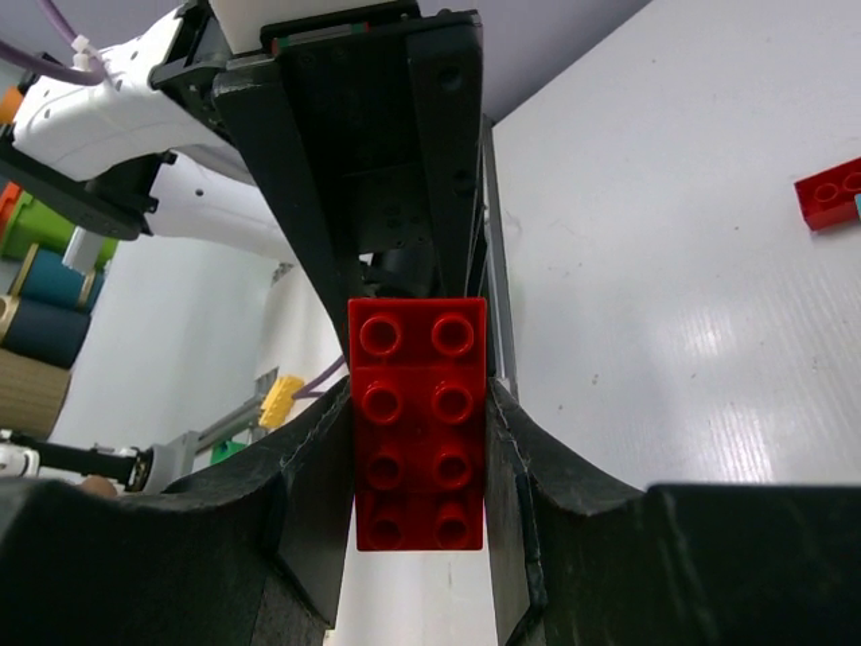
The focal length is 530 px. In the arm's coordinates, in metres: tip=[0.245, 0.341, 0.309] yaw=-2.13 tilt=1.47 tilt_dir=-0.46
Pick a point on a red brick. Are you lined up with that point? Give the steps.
Red brick: at (416, 423)
Going straight down, the gripper lands at: (767, 524)
Offset right in the image ≈ 0.013 m (measured parallel to the ground, though from here the point appears left of the landing spot)
Offset up in the image ≈ -0.018 m (measured parallel to the ground, though from here the point appears above the landing spot)
Image right, in the arm's axes = (cos(yaw), sin(yaw)) = (cos(-2.13), sin(-2.13)) = (-0.531, -0.848)
Image up, in the arm's axes = (-sin(yaw), cos(yaw)) = (0.848, -0.531)
Move = offset right · image right + offset up · image up = 0.013 · (-0.531, -0.848) + (-0.018) · (0.848, -0.531) = (-0.022, -0.001) m
Goal = tip + move = (0.245, 0.341) + (-0.022, -0.001) = (0.223, 0.340) m
Length of the move = √((-0.022)² + (-0.001)²) = 0.022 m
Lined up (within 0.02 m)? 0.022 ≥ 0.02, so no
